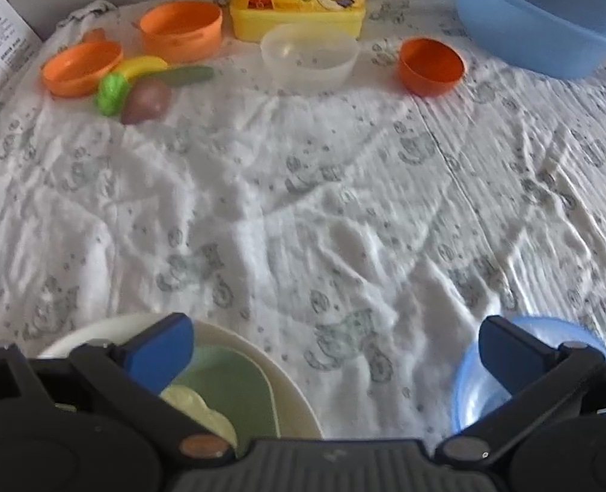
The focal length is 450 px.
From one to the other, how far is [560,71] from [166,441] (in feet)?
1.771

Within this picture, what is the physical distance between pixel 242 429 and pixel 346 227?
156 millimetres

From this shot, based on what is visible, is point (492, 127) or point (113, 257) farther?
point (492, 127)

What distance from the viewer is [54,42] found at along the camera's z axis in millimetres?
458

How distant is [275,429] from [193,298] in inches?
4.04

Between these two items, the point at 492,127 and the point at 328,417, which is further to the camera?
the point at 492,127

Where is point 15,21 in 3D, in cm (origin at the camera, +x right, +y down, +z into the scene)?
(-44.7, -32.5, 51.2)

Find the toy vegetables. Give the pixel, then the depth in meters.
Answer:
(136, 91), 0.366 meters

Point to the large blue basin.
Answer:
(541,5)

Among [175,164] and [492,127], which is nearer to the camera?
[175,164]

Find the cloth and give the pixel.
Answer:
[329, 197]

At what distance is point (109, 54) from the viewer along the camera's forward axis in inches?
16.88

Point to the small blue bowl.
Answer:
[468, 394]

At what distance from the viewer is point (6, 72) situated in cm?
47.1

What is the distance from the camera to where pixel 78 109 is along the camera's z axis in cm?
38.8

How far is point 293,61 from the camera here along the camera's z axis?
43.3cm

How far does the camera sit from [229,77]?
412 millimetres

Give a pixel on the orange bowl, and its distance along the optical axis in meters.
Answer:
(433, 65), 0.413 meters

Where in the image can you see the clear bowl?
(310, 56)

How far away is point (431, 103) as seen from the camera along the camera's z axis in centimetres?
40.2

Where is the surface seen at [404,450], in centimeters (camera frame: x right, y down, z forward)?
(1.5, 3.2, 6.2)

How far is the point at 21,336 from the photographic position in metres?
0.254

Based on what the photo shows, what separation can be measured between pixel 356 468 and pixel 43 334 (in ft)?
0.870
